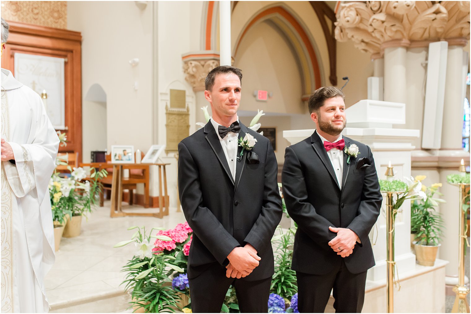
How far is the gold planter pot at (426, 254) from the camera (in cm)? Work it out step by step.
Opposite edges: (413, 245), (439, 245)
True span ≈ 22.7 cm
Span in pixels = 439 - 413 = 26 px
Focal length ≈ 390 px
Distance = focal length · true span / span in pixels = 390 · 22.7 / 26 = 340.5 cm
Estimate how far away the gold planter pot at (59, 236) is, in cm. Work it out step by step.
Opposite edges: (62, 225), (55, 251)
True span ≈ 28.7 cm
Span in pixels = √((62 - 55)² + (251 - 225)²) = 27 px
Distance = focal length · true span / span in pixels = 390 · 28.7 / 27 = 414.6 cm
